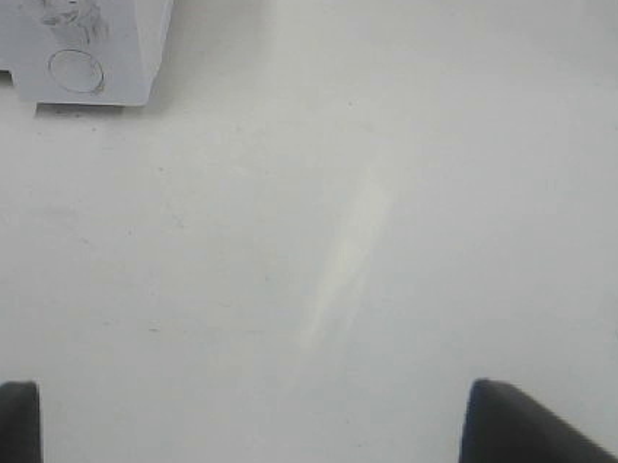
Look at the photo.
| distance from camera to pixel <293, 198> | 48.3 cm |
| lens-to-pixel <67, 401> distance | 37.5 cm |
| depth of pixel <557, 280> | 45.0 cm |
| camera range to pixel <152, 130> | 52.0 cm |
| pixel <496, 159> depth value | 52.0 cm |
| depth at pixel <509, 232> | 47.4 cm |
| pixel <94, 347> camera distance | 39.7 cm |
